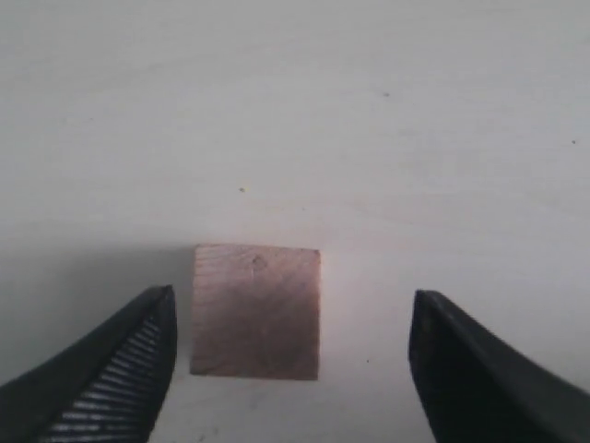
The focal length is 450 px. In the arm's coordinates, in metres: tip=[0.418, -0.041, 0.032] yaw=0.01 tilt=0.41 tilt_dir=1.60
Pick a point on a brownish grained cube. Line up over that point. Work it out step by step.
Brownish grained cube: at (256, 293)
Where the gripper would land: (299, 313)
Error right in the picture ≈ -0.013 m
Error up in the picture ≈ 0.005 m
Picture right, in the arm's axes = (cos(yaw), sin(yaw)) = (cos(0.01), sin(0.01)) = (1.000, 0.010)
Picture up, in the arm's axes = (-sin(yaw), cos(yaw)) = (-0.010, 1.000)
Move = error right × picture right + error up × picture up = -0.013 × (1.000, 0.010) + 0.005 × (-0.010, 1.000) = (-0.013, 0.005) m
New position = tip + move = (0.418, -0.041) + (-0.013, 0.005) = (0.405, -0.036) m
Distance to move = √((-0.013)² + 0.005²) = 0.014 m
Lined up already (within 0.02 m)? 0.014 < 0.02, so yes
